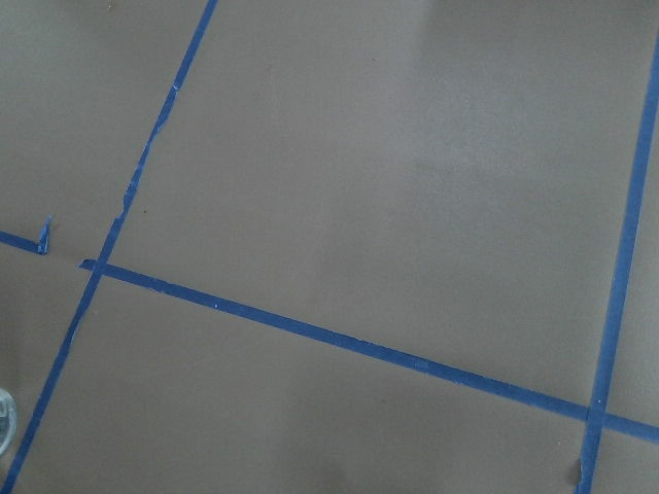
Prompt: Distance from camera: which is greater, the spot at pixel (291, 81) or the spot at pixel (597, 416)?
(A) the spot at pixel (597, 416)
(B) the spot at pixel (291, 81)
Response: (B) the spot at pixel (291, 81)

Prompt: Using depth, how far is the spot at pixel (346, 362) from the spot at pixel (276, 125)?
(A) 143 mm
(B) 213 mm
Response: (B) 213 mm

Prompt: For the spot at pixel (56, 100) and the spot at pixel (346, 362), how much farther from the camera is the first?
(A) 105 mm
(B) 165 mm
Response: (A) 105 mm

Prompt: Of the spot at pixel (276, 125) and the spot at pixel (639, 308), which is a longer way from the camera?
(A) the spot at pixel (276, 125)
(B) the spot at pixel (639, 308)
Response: (A) the spot at pixel (276, 125)

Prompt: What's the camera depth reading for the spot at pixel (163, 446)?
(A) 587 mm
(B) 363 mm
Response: (B) 363 mm

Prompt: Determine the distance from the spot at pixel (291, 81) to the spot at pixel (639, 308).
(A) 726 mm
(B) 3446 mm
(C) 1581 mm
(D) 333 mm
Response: (D) 333 mm

